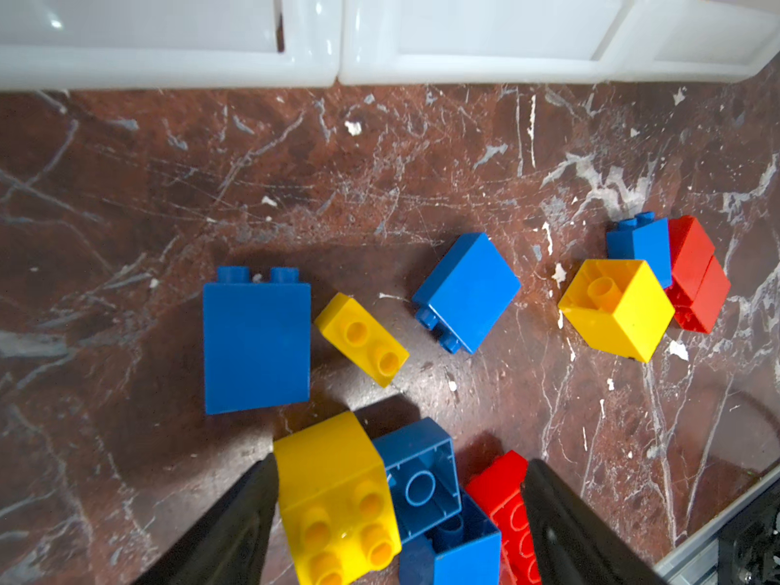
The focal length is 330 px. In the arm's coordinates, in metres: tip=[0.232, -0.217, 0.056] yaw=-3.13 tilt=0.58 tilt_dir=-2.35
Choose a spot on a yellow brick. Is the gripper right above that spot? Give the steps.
Yellow brick: pixel (334, 496)
Spot straight below the gripper: (383, 455)
Error right in the image ≈ -0.017 m
Error up in the image ≈ -0.005 m
Image right, in the arm's axes = (cos(yaw), sin(yaw)) = (cos(-3.13), sin(-3.13)) = (-1.000, -0.012)
Image up, in the arm's axes = (-sin(yaw), cos(yaw)) = (0.012, -1.000)
Move = error right * image right + error up * image up = -0.017 * (-1.000, -0.012) + (-0.005) * (0.012, -1.000) = (0.017, 0.005) m
Goal = tip + move = (0.232, -0.217) + (0.017, 0.005) = (0.249, -0.212) m
Length of the move = sqrt(0.017^2 + 0.005^2) = 0.018 m
Lined up (within 0.02 m)? 0.018 < 0.02, so yes
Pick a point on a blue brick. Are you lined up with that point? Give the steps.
Blue brick: pixel (416, 449)
Spot straight below the gripper: (383, 455)
Error right in the image ≈ 0.019 m
Error up in the image ≈ -0.008 m
Image right, in the arm's axes = (cos(yaw), sin(yaw)) = (cos(-3.13), sin(-3.13)) = (-1.000, -0.012)
Image up, in the arm's axes = (-sin(yaw), cos(yaw)) = (0.012, -1.000)
Move = error right * image right + error up * image up = 0.019 * (-1.000, -0.012) + (-0.008) * (0.012, -1.000) = (-0.019, 0.008) m
Goal = tip + move = (0.232, -0.217) + (-0.019, 0.008) = (0.213, -0.209) m
Length of the move = sqrt((-0.019)^2 + 0.008^2) = 0.021 m
Lined up (within 0.02 m)? 0.021 >= 0.02, so no
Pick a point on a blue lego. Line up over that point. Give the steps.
Blue lego: pixel (256, 315)
Spot straight below the gripper: (383, 455)
Error right in the image ≈ -0.036 m
Error up in the image ≈ 0.042 m
Image right, in the arm's axes = (cos(yaw), sin(yaw)) = (cos(-3.13), sin(-3.13)) = (-1.000, -0.012)
Image up, in the arm's axes = (-sin(yaw), cos(yaw)) = (0.012, -1.000)
Move = error right * image right + error up * image up = -0.036 * (-1.000, -0.012) + 0.042 * (0.012, -1.000) = (0.037, -0.042) m
Goal = tip + move = (0.232, -0.217) + (0.037, -0.042) = (0.269, -0.259) m
Length of the move = sqrt(0.037^2 + (-0.042)^2) = 0.056 m
Lined up already (within 0.02 m)? 0.056 >= 0.02, so no
